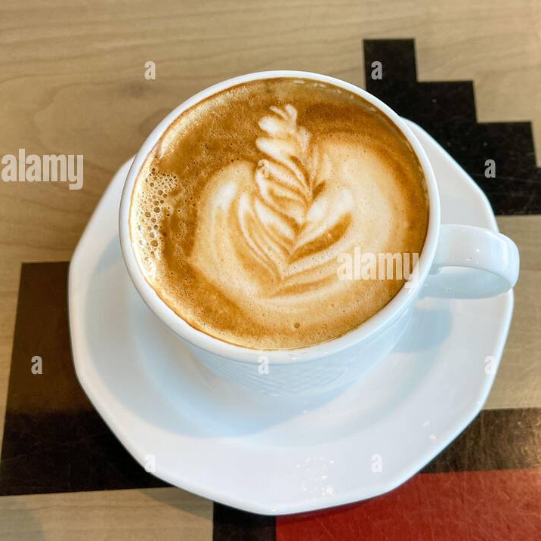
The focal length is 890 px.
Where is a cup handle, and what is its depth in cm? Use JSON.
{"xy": [473, 258], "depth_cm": 27.1}
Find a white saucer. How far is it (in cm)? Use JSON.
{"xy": [283, 428], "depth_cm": 30.1}
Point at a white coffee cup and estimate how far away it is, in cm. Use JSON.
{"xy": [372, 330], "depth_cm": 26.3}
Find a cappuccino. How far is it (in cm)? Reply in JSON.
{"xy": [279, 214], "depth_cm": 28.3}
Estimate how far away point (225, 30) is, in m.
0.40
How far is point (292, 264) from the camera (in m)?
0.28
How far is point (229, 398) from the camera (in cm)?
30.3
